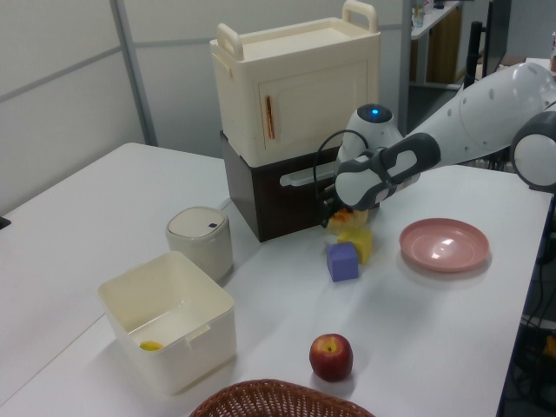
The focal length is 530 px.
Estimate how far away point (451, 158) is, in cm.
84.5
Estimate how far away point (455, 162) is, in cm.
85.5
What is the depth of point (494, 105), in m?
0.749
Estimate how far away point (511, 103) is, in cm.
73.1
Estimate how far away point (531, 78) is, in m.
0.726
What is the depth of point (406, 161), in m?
0.878
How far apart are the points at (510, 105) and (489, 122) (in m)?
0.041
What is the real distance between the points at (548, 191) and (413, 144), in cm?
23.3
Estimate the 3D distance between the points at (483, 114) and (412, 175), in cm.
16.3
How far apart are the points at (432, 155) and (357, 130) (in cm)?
22.8
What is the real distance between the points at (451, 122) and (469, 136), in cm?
3.7
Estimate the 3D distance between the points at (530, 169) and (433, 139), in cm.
19.4
